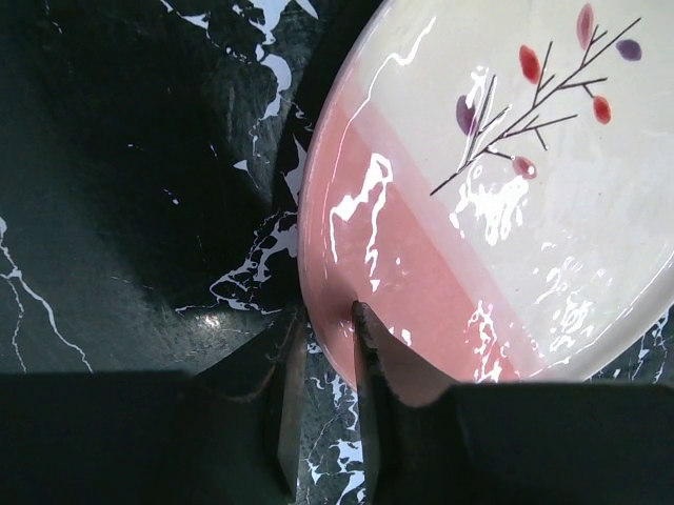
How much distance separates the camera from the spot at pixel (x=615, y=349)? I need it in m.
Approximately 0.222 meters.
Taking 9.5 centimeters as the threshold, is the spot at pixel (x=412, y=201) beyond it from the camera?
Yes.
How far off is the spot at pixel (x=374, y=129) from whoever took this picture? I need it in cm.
Approximately 12.4 centimeters.
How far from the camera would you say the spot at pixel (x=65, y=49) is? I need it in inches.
Approximately 3.8 inches.
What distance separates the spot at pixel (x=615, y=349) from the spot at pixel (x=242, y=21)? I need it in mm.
Approximately 239 millimeters.
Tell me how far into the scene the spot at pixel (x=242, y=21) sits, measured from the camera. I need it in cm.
Approximately 10.7 centimeters.
